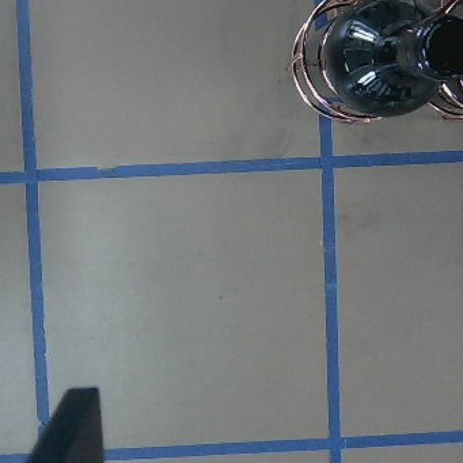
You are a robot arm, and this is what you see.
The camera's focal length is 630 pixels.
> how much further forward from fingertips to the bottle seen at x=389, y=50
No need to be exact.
The bottle seen at x=389, y=50 is 184 millimetres ahead.
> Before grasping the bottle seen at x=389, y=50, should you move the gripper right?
Yes.
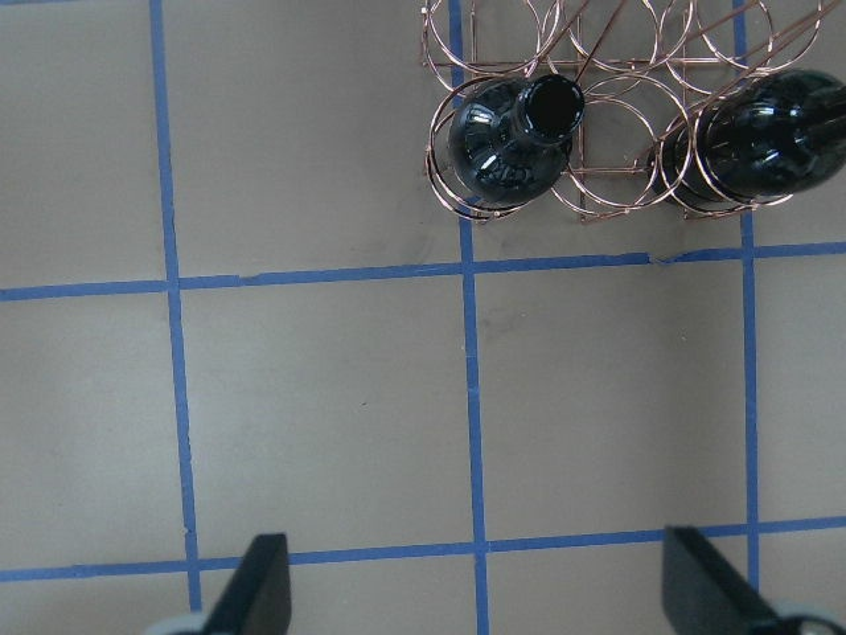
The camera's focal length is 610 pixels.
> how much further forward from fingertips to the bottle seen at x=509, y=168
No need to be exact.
The bottle seen at x=509, y=168 is 191 millimetres ahead.
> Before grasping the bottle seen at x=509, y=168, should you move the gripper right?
Yes.
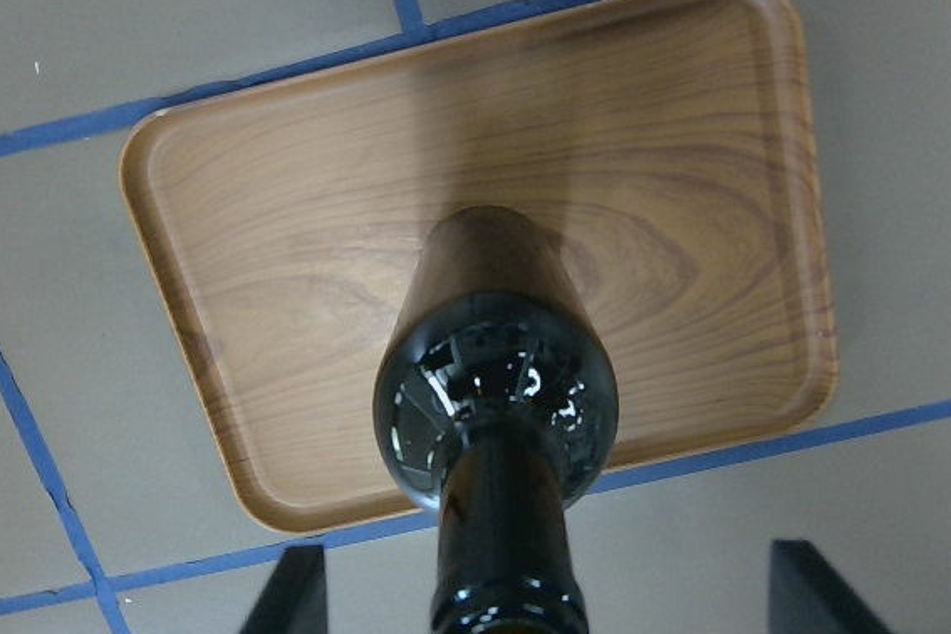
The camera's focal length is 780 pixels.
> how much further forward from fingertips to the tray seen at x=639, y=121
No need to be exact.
The tray is 210 millimetres ahead.
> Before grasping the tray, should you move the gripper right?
Yes.
